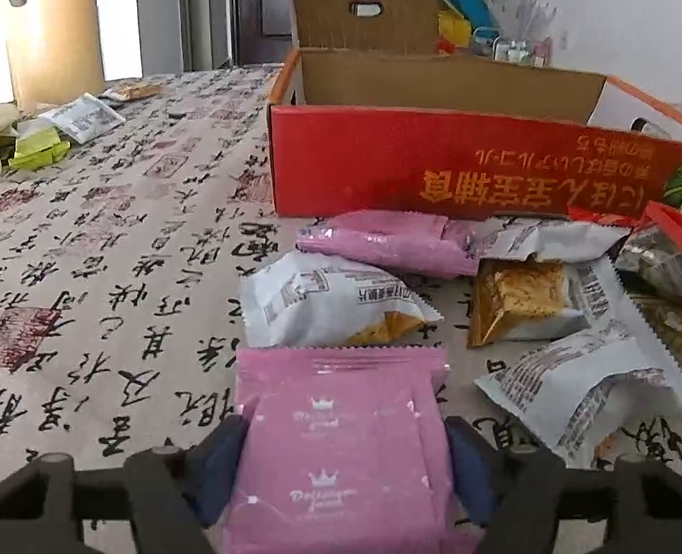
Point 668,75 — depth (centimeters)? approx. 112.5 cm
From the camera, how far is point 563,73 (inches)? approx. 18.2 in
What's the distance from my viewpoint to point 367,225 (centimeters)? approx. 24.5 cm
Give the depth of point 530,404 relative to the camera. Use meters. approx. 0.165 m
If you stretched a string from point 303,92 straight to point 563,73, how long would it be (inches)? approx. 10.4 in
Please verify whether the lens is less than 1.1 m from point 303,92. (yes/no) yes
